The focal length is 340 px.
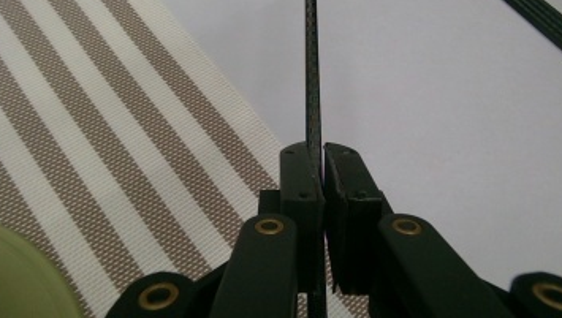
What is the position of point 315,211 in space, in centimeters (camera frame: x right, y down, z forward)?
(0.8, 1.2, 7.7)

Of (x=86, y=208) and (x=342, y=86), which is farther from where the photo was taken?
(x=342, y=86)

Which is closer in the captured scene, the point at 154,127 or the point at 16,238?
the point at 16,238

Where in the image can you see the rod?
(312,59)

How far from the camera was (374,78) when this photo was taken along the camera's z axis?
0.188 meters

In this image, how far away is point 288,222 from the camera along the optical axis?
0.072 metres

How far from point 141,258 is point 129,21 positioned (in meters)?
0.125

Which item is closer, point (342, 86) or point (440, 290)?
point (440, 290)

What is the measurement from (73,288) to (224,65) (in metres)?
0.122

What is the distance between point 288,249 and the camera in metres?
0.064

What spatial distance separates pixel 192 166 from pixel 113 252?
4.8 centimetres

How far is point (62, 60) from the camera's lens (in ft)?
0.562

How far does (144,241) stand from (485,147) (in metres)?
0.174

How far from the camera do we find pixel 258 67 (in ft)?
0.598

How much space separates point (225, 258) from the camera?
0.147 m

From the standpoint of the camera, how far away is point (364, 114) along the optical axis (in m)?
0.179

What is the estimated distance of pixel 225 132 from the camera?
0.548 ft

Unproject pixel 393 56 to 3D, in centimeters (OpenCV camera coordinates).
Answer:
(6.5, -5.9, 19.5)
